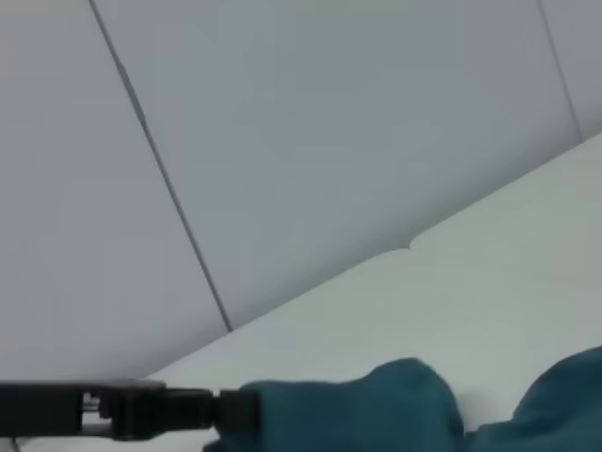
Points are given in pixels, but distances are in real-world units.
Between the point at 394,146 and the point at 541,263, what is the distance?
0.219 metres

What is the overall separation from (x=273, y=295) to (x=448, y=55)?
25.9cm

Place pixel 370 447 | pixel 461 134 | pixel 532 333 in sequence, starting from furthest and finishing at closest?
1. pixel 461 134
2. pixel 532 333
3. pixel 370 447

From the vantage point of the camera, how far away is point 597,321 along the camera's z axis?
0.623 meters

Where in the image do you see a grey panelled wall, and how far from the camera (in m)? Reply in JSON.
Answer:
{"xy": [314, 18], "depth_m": 0.870}

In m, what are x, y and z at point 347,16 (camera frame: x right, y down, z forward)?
(0.039, -0.174, 0.881)

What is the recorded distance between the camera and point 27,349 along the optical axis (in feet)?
2.678

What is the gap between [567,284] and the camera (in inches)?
27.14

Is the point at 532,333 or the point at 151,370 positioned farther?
the point at 151,370

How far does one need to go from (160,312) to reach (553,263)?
12.42 inches

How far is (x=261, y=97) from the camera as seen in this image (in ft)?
2.832

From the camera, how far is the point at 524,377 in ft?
1.949

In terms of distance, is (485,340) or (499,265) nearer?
(485,340)

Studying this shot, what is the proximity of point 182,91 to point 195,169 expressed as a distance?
62mm

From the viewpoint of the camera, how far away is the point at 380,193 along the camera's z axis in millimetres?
917

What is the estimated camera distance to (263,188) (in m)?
0.875

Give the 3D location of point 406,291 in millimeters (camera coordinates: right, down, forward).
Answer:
(79, 49, 788)

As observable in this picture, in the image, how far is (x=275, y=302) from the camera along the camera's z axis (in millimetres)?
889
